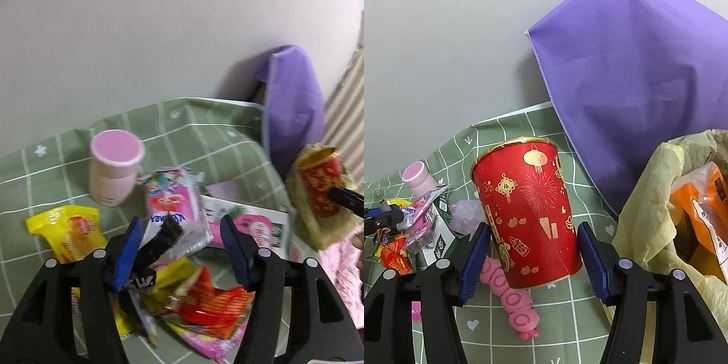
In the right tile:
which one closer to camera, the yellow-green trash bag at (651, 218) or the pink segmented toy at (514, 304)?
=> The yellow-green trash bag
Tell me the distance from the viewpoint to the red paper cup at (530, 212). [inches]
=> 4 inches
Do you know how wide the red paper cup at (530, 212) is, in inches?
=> 2 inches
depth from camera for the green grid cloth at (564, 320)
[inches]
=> 6 inches
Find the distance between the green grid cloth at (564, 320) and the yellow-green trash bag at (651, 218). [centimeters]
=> 13 centimeters
